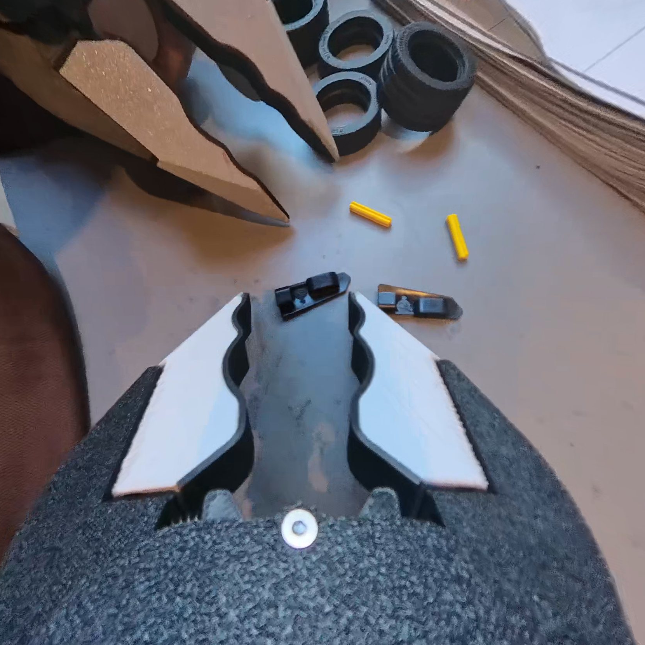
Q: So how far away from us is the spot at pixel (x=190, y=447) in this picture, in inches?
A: The distance from the camera to the spot at pixel (x=190, y=447) is 2.6 inches.
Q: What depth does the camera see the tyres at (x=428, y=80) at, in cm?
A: The tyres at (x=428, y=80) appears at a camera distance of 14.6 centimeters.
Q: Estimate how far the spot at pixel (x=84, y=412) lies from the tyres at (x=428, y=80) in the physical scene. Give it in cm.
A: The 3D distance between the tyres at (x=428, y=80) and the spot at pixel (x=84, y=412) comes to 23.6 centimeters.
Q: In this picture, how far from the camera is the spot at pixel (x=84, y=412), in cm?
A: Looking through the camera, the spot at pixel (x=84, y=412) is about 15.9 centimeters away.
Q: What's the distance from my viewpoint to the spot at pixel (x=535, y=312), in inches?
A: The z-distance from the camera to the spot at pixel (x=535, y=312) is 5.8 inches.
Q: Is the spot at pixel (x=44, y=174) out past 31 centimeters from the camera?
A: No
